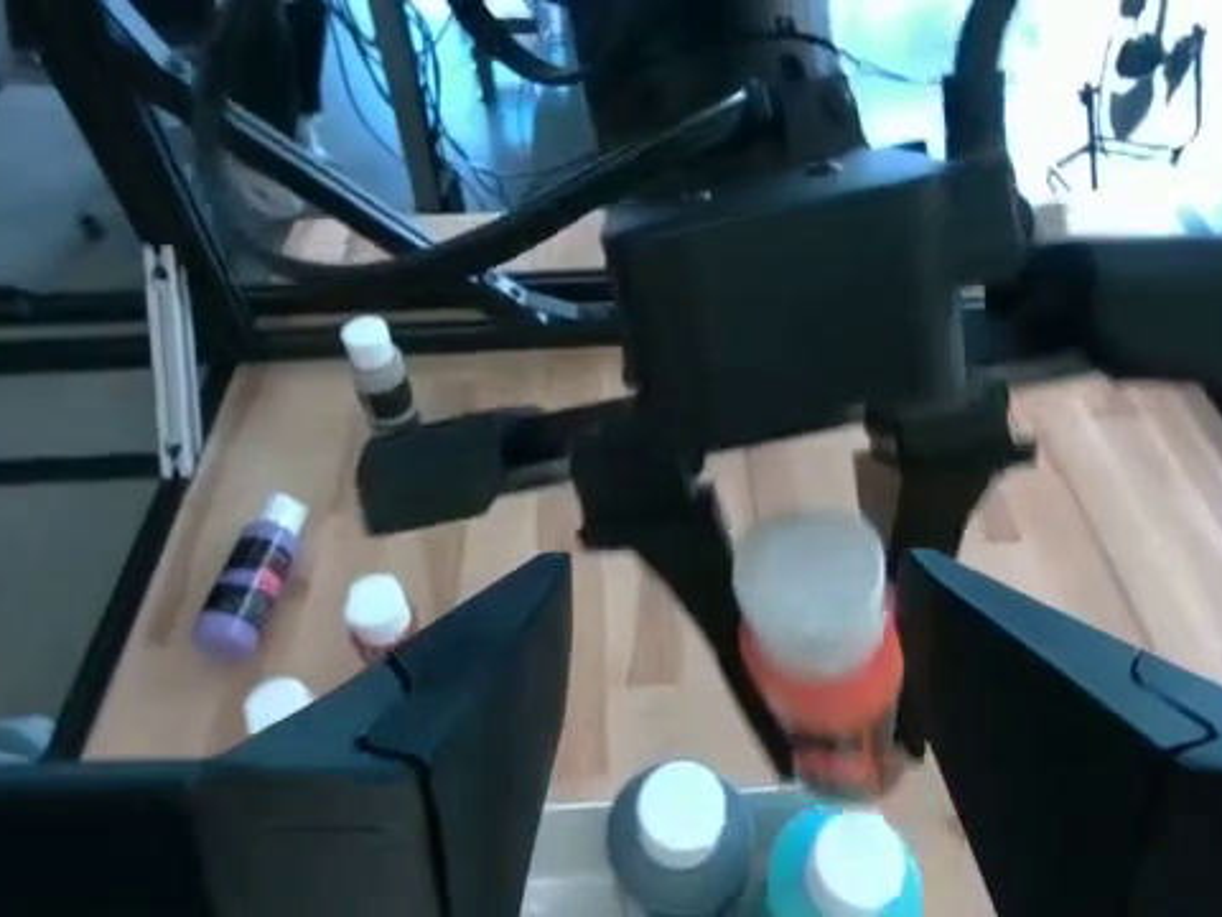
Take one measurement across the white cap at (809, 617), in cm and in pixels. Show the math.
Real span: about 3.0 cm
Edges: (809, 513), (809, 676)
Apparent span = 676 - 513 = 163 px
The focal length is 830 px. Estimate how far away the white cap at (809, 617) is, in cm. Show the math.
Distance from the camera = focal length * real span / apparent span = 830 * 3.0 / 163 = 15.3 cm
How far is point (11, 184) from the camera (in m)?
2.225
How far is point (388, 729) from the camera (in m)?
0.062
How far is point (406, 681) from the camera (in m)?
0.069
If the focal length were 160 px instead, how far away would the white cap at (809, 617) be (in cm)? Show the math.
Distance from the camera = focal length * real span / apparent span = 160 * 3.0 / 163 = 2.9 cm
